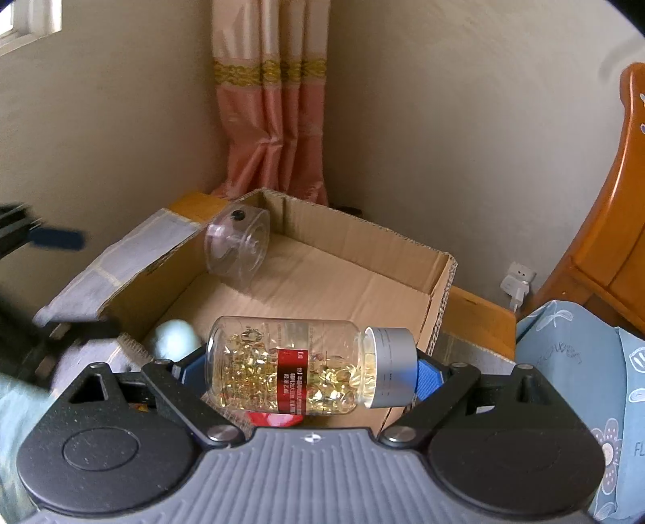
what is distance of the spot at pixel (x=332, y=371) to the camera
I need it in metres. 0.111 m
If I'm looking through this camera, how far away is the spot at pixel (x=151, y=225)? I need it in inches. 16.0 in
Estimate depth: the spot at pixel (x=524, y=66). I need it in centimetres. 42.8 cm
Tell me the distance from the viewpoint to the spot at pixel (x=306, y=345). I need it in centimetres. 11.5 cm
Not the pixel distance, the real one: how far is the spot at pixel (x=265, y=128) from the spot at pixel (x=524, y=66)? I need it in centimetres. 63.4 cm
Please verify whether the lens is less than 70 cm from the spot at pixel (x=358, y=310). yes
